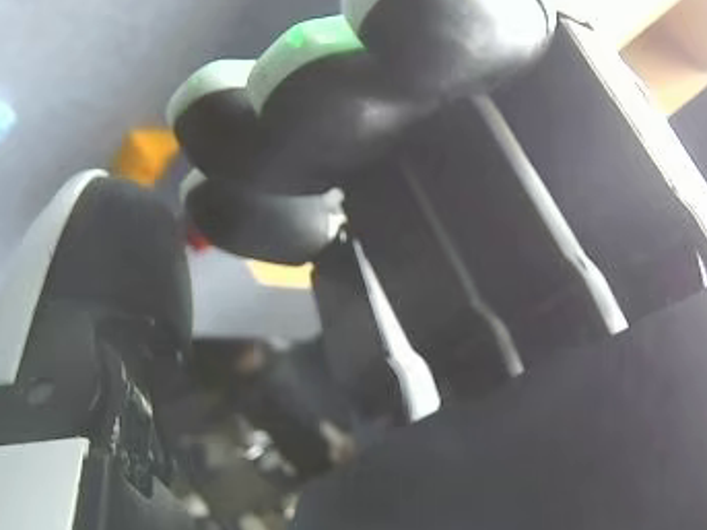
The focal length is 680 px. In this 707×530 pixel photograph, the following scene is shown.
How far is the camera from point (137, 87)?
38.8cm

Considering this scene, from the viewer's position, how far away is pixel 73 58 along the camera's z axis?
0.350 meters

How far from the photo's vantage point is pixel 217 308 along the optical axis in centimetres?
69.0

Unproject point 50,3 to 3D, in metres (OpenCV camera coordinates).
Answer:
(-0.133, -0.116, 0.318)

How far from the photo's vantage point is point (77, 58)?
35.2 cm

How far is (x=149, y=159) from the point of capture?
1.359 ft

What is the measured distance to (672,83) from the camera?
41.8 cm

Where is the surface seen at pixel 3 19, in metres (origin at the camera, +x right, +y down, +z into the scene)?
(-0.150, -0.106, 0.313)

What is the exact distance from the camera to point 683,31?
0.404 metres

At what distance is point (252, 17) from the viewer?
0.391m

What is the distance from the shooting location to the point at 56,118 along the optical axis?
37.6 cm
